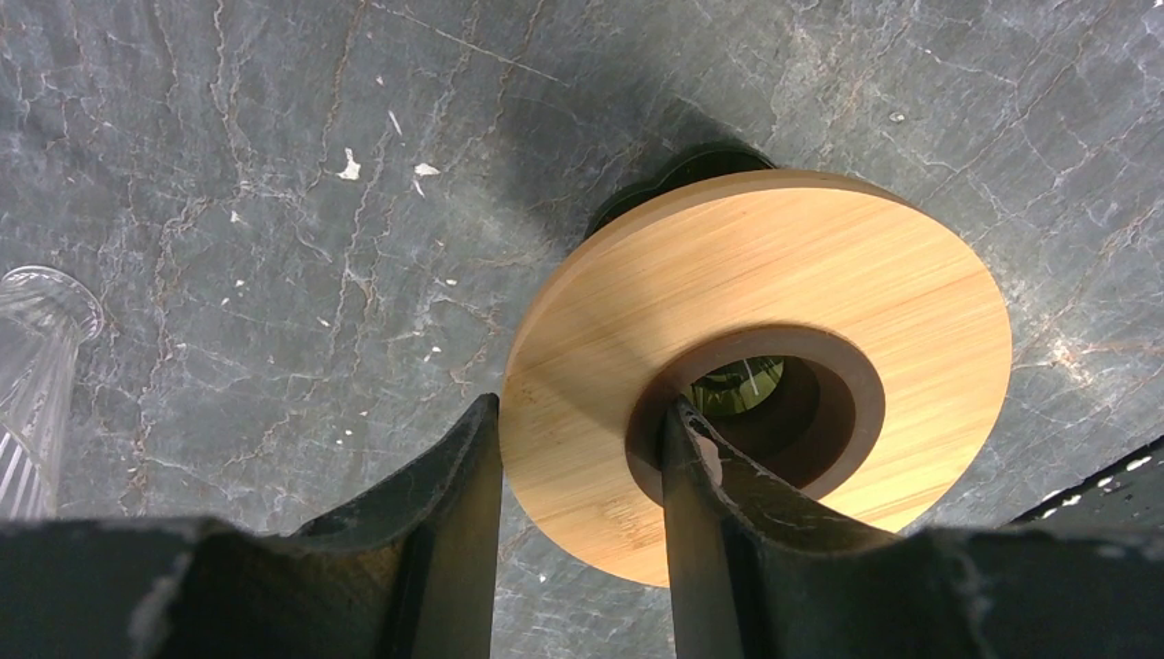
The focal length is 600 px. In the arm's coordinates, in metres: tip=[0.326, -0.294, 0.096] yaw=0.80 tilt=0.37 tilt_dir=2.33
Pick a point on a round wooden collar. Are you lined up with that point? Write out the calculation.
Round wooden collar: pixel (758, 253)
Where the gripper would land: (583, 405)
Offset right in the picture ~ 0.033 m
Offset up in the picture ~ 0.046 m
Picture right, in the arm's axes = (cos(yaw), sin(yaw)) = (cos(0.80), sin(0.80)) = (0.697, 0.717)
Picture up, in the arm's axes = (-sin(yaw), cos(yaw)) = (-0.717, 0.697)
Move = offset right * picture right + offset up * picture up = 0.033 * (0.697, 0.717) + 0.046 * (-0.717, 0.697) = (-0.010, 0.056) m
Target = tip + move = (0.326, -0.294) + (-0.010, 0.056) = (0.316, -0.238) m
Length of the move = sqrt((-0.010)**2 + 0.056**2) = 0.057 m
Lined up (within 0.02 m)? 0.057 >= 0.02, so no
